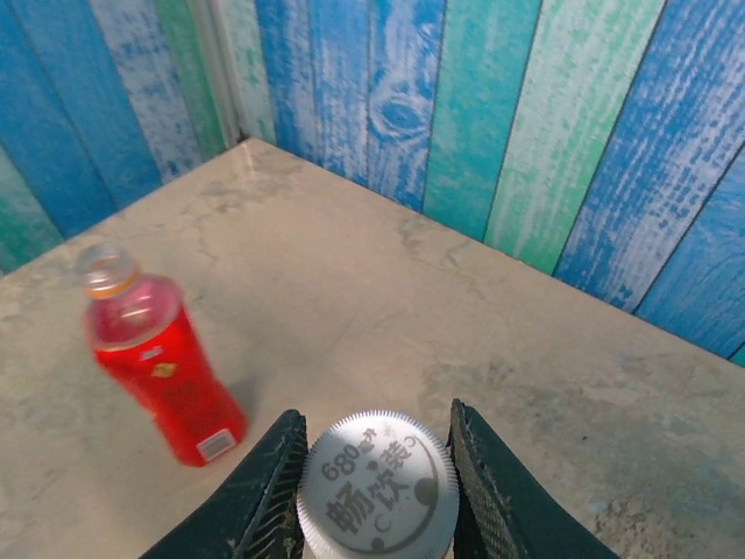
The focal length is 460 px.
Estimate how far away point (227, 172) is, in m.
0.674
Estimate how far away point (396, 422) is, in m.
0.083
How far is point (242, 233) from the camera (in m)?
0.582
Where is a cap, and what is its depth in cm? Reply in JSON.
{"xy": [355, 521], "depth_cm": 5.5}
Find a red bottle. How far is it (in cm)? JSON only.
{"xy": [143, 340], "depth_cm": 26.2}
